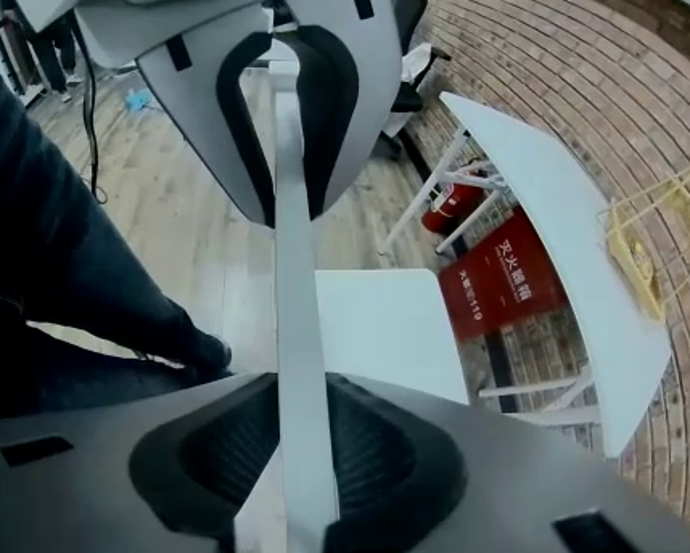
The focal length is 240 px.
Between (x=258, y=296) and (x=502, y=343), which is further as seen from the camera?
(x=502, y=343)

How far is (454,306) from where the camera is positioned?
1.078 m

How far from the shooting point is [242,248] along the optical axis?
0.969 m

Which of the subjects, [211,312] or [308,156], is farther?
[211,312]

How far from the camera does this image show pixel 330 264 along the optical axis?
107.6 cm

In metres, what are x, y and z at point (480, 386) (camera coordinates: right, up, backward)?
(0.607, -0.487, -1.007)

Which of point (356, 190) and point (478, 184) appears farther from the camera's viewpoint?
point (356, 190)

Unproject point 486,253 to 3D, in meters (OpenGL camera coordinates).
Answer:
(0.550, 0.083, -0.904)

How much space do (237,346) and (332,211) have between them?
0.778m

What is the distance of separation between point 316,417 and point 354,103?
12.6cm

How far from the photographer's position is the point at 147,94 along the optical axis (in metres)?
1.205

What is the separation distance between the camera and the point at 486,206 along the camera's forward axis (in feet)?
3.127

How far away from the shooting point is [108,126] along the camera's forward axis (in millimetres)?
1053

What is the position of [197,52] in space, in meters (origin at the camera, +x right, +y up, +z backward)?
(-0.048, 0.078, -0.055)

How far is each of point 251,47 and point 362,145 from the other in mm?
64

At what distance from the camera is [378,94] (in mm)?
90

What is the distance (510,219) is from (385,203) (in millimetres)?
688

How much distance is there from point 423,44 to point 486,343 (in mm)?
1589

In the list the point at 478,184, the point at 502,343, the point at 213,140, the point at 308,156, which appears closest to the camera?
the point at 213,140

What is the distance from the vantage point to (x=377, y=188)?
1375 millimetres

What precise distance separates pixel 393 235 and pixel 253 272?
1.995ft

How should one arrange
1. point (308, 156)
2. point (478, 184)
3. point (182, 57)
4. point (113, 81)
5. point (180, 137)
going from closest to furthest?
point (182, 57) → point (308, 156) → point (478, 184) → point (180, 137) → point (113, 81)

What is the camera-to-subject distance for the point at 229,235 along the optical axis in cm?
97.7
